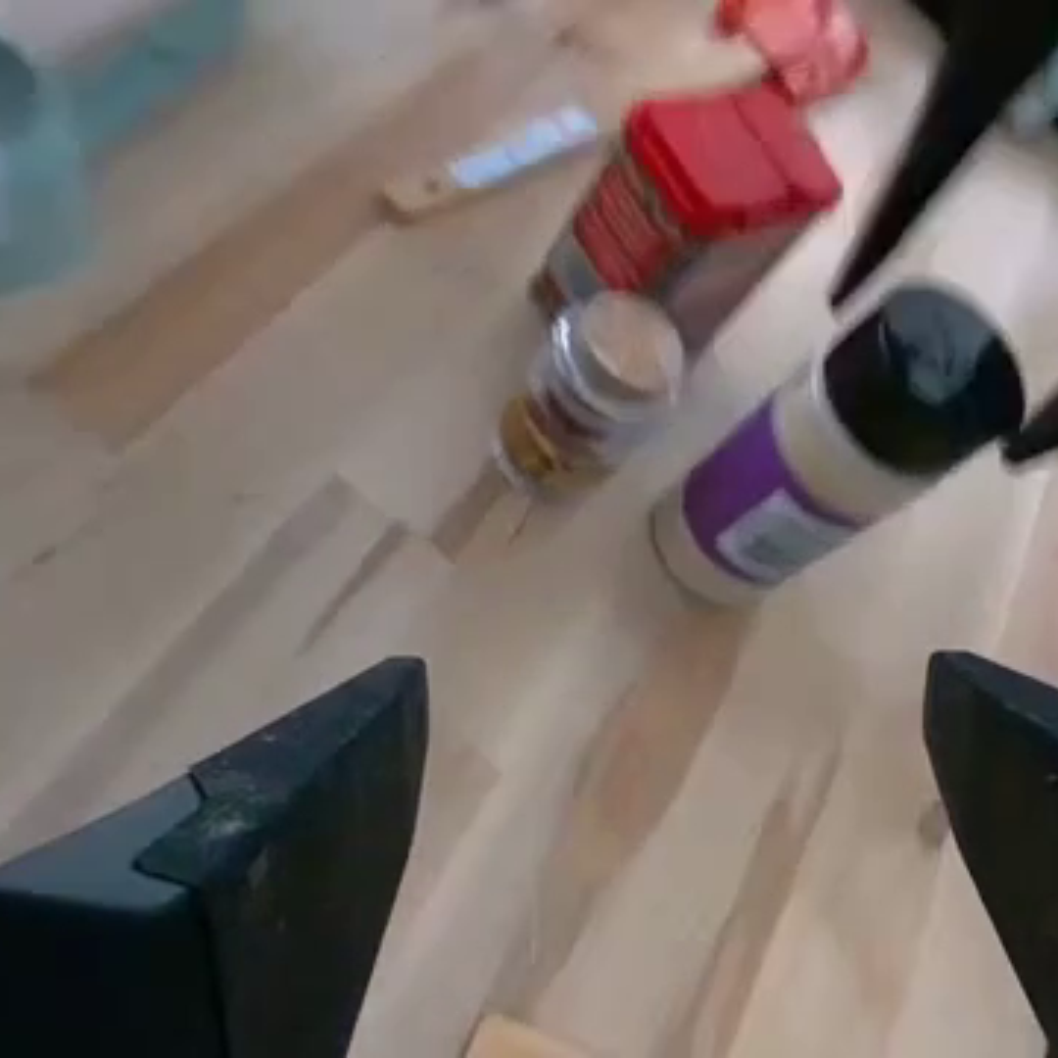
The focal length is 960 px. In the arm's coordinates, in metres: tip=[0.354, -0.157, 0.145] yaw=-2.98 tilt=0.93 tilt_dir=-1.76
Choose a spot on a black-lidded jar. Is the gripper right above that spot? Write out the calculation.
Black-lidded jar: pixel (812, 468)
Spot straight below the gripper: (360, 891)
Offset right in the picture ≈ 0.084 m
Offset up in the picture ≈ 0.096 m
Picture right, in the arm's axes = (cos(yaw), sin(yaw)) = (cos(-2.98), sin(-2.98)) = (-0.987, -0.161)
Picture up, in the arm's axes = (-sin(yaw), cos(yaw)) = (0.161, -0.987)
Move = offset right · picture right + offset up · picture up = 0.084 · (-0.987, -0.161) + 0.096 · (0.161, -0.987) = (-0.067, -0.108) m
Goal = tip + move = (0.354, -0.157) + (-0.067, -0.108) = (0.287, -0.265) m
Length of the move = √((-0.067)² + (-0.108)²) = 0.127 m
Lined up (within 0.02 m)? 0.127 ≥ 0.02, so no
